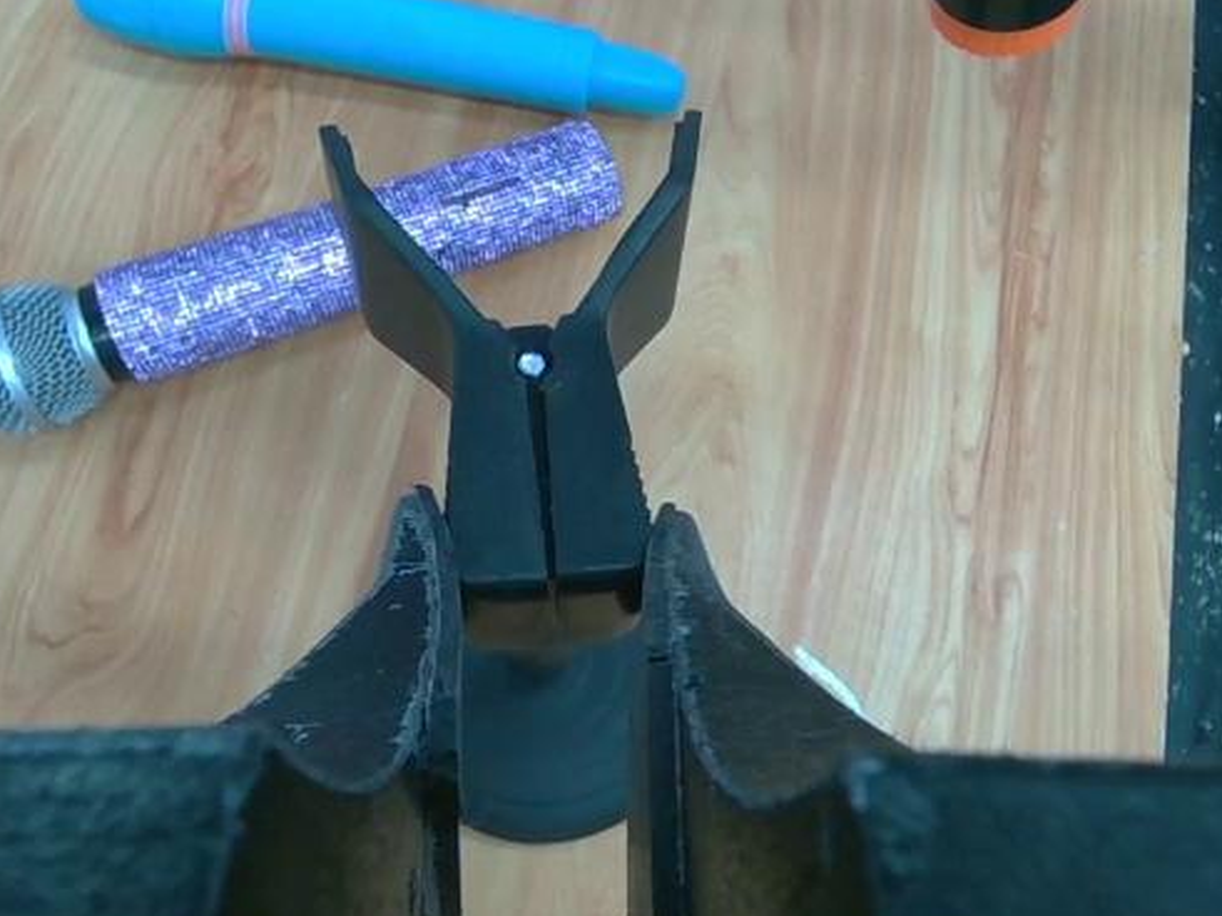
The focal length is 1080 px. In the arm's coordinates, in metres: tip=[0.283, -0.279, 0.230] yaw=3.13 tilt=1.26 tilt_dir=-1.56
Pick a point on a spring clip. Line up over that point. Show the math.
Spring clip: at (501, 461)
Where the gripper would land: (561, 526)
Offset right in the picture: about -0.006 m
Offset up in the picture: about 0.003 m
Picture right, in the arm's axes = (cos(yaw), sin(yaw)) = (cos(3.13), sin(3.13)) = (-1.000, 0.012)
Picture up, in the arm's axes = (-sin(yaw), cos(yaw)) = (-0.012, -1.000)
Move = offset right * picture right + offset up * picture up = -0.006 * (-1.000, 0.012) + 0.003 * (-0.012, -1.000) = (0.006, -0.003) m
Goal = tip + move = (0.283, -0.279) + (0.006, -0.003) = (0.289, -0.282) m
Distance to move = sqrt(0.006^2 + (-0.003)^2) = 0.007 m
Lined up already (within 0.02 m)? 0.007 < 0.02, so yes
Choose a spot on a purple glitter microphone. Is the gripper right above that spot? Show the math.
Purple glitter microphone: at (297, 267)
Where the gripper would land: (561, 526)
Offset right in the picture: about -0.100 m
Offset up in the picture: about 0.135 m
Picture right, in the arm's axes = (cos(yaw), sin(yaw)) = (cos(3.13), sin(3.13)) = (-1.000, 0.012)
Picture up, in the arm's axes = (-sin(yaw), cos(yaw)) = (-0.012, -1.000)
Move = offset right * picture right + offset up * picture up = -0.100 * (-1.000, 0.012) + 0.135 * (-0.012, -1.000) = (0.098, -0.136) m
Goal = tip + move = (0.283, -0.279) + (0.098, -0.136) = (0.381, -0.415) m
Distance to move = sqrt(0.098^2 + (-0.136)^2) = 0.168 m
Lined up (within 0.02 m)? 0.168 >= 0.02, so no
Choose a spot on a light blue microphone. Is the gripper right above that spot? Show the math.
Light blue microphone: at (369, 18)
Where the gripper would land: (561, 526)
Offset right in the picture: about -0.083 m
Offset up in the picture: about 0.241 m
Picture right, in the arm's axes = (cos(yaw), sin(yaw)) = (cos(3.13), sin(3.13)) = (-1.000, 0.012)
Picture up, in the arm's axes = (-sin(yaw), cos(yaw)) = (-0.012, -1.000)
Move = offset right * picture right + offset up * picture up = -0.083 * (-1.000, 0.012) + 0.241 * (-0.012, -1.000) = (0.080, -0.242) m
Goal = tip + move = (0.283, -0.279) + (0.080, -0.242) = (0.363, -0.521) m
Distance to move = sqrt(0.080^2 + (-0.242)^2) = 0.255 m
Lined up (within 0.02 m)? 0.255 >= 0.02, so no
